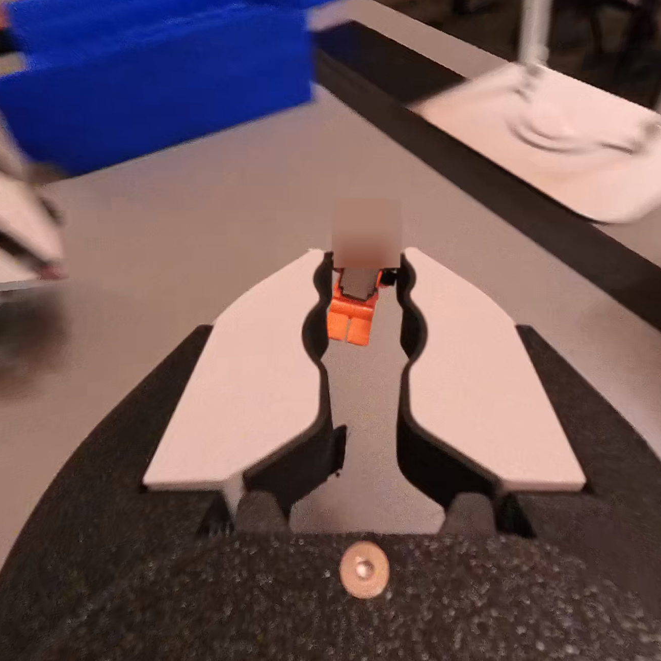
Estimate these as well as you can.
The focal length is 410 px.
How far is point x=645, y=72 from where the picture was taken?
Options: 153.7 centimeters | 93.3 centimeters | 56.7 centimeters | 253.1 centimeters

153.7 centimeters

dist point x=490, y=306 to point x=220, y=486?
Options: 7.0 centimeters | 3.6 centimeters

7.0 centimeters

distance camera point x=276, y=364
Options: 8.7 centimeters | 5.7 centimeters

8.7 centimeters

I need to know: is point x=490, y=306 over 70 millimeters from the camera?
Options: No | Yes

Yes

